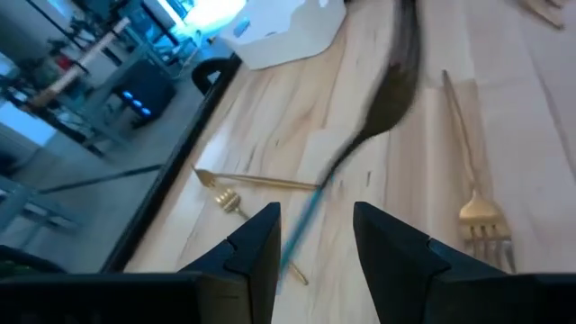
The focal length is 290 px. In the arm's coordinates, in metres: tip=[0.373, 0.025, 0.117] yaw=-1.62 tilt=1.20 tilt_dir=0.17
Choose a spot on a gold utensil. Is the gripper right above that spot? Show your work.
Gold utensil: at (484, 229)
Spot straight below the gripper: (401, 318)
Offset right in the image: about 0.068 m
Offset up in the image: about 0.044 m
Image right, in the arm's axes = (cos(yaw), sin(yaw)) = (cos(-1.62), sin(-1.62)) = (-0.049, -0.999)
Image up, in the arm's axes = (-sin(yaw), cos(yaw)) = (0.999, -0.049)
Move = offset right * image right + offset up * image up = 0.068 * (-0.049, -0.999) + 0.044 * (0.999, -0.049) = (0.041, -0.070) m
New position = tip + move = (0.373, 0.025) + (0.041, -0.070) = (0.414, -0.045) m
Distance to move = sqrt(0.041^2 + (-0.070)^2) = 0.081 m
Lined up (within 0.02 m)? 0.081 >= 0.02, so no
